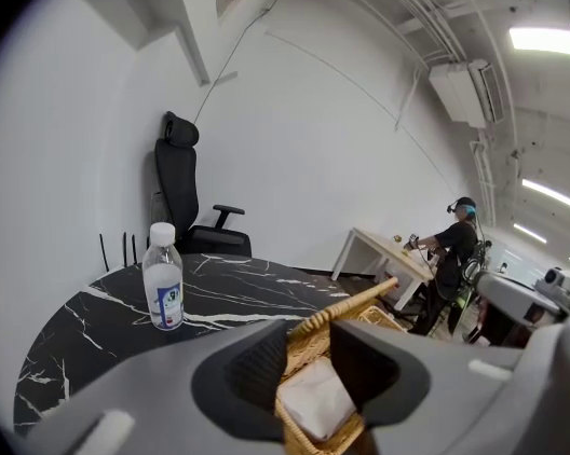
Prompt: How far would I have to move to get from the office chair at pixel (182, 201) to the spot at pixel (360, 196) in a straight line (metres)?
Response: 1.62 metres.

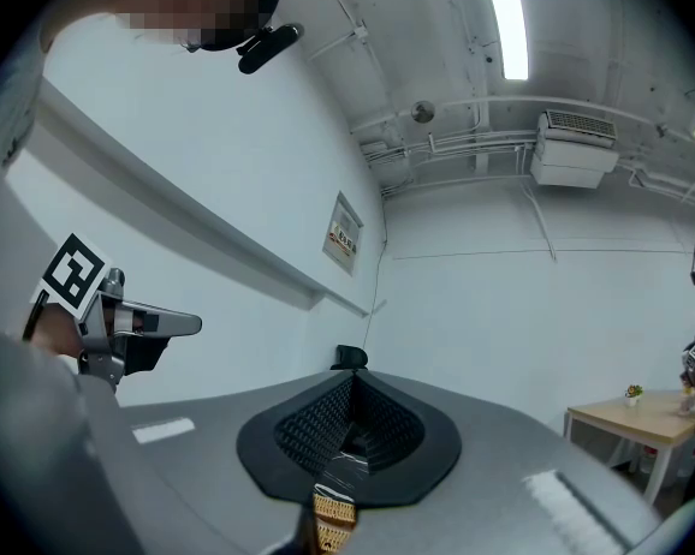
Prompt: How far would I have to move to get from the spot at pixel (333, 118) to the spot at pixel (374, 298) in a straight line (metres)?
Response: 1.69 metres.

